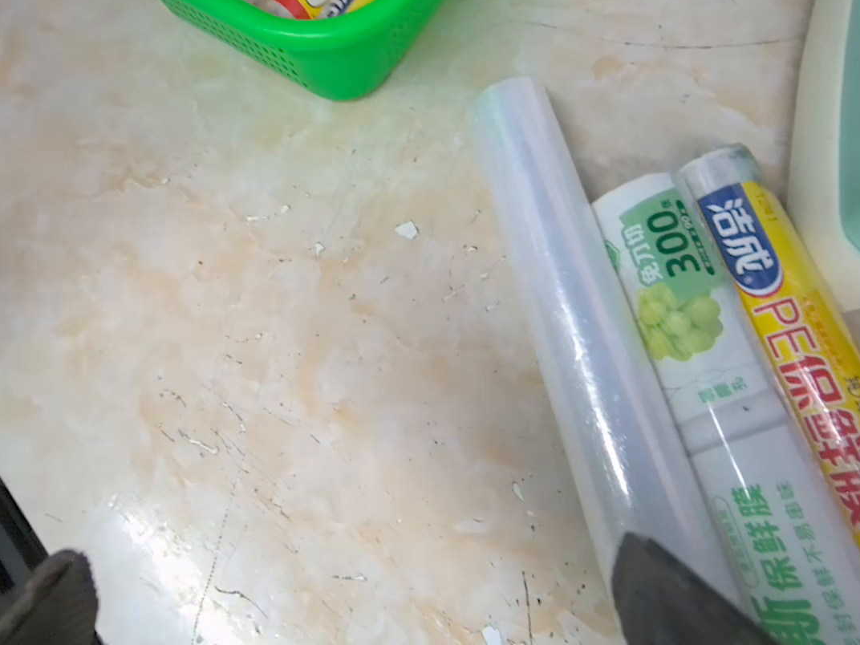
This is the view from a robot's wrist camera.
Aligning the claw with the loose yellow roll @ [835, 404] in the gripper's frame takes 20.6 cm right and 6.4 cm down.
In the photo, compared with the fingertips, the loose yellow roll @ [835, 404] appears higher.
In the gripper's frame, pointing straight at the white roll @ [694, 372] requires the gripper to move down.
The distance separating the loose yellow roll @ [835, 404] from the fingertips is 24.7 cm.
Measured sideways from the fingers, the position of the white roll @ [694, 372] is 15.0 cm right.
